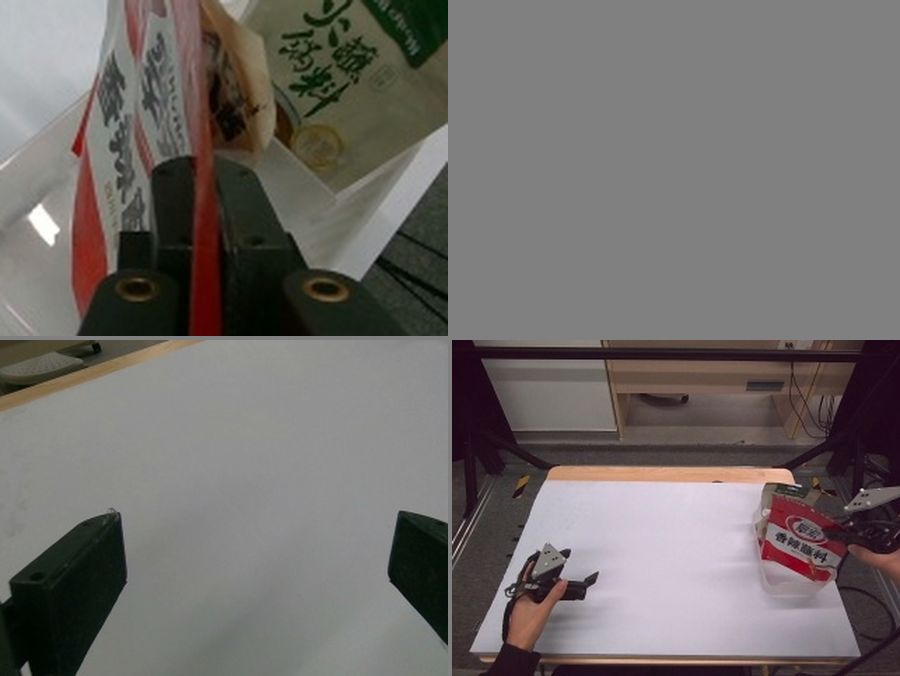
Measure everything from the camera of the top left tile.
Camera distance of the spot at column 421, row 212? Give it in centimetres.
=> roughly 116.1 cm
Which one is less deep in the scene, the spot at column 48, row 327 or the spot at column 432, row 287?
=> the spot at column 48, row 327
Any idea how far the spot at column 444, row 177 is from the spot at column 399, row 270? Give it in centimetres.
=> roughly 24.2 cm
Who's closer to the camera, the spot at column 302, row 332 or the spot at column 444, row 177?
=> the spot at column 302, row 332
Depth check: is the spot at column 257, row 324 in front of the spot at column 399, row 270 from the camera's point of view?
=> yep
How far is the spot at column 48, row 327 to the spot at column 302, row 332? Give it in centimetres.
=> roughly 24.8 cm
